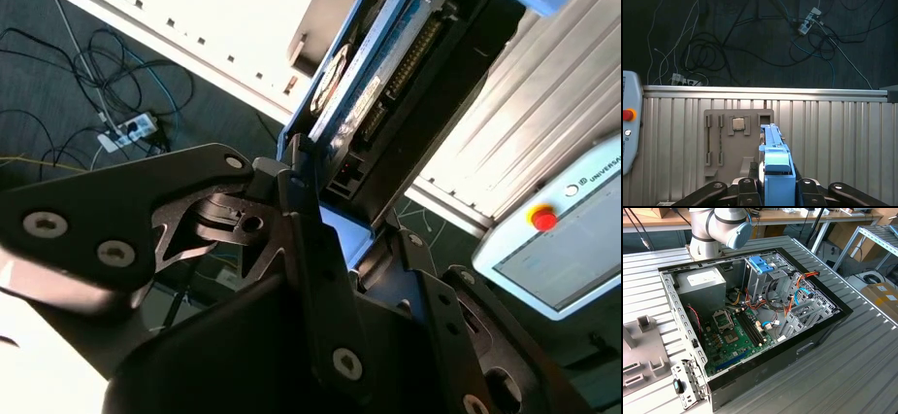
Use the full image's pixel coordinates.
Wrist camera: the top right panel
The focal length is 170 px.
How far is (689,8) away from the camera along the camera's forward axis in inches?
53.12

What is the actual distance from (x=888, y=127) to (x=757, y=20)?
3.921ft

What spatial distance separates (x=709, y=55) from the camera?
4.429ft

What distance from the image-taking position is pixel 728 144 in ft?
1.64

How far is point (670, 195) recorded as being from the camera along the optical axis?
19.78 inches

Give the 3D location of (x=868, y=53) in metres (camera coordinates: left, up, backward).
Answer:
(-0.888, 0.425, -1.377)

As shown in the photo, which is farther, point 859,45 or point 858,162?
point 859,45

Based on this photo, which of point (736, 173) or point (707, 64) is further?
point (707, 64)

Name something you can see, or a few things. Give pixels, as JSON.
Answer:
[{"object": "flat grey metal disk", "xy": [761, 169]}]

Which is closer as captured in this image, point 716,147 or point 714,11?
point 716,147

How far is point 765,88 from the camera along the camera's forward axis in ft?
1.69

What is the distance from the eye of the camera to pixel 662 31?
1347 millimetres

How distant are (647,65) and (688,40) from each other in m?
0.39

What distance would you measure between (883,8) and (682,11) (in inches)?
64.17

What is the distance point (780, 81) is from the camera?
53.74 inches

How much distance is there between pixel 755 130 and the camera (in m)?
0.51

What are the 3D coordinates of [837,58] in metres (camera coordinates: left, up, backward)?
(-0.627, 0.383, -1.374)

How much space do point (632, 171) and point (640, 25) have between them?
1.32 meters
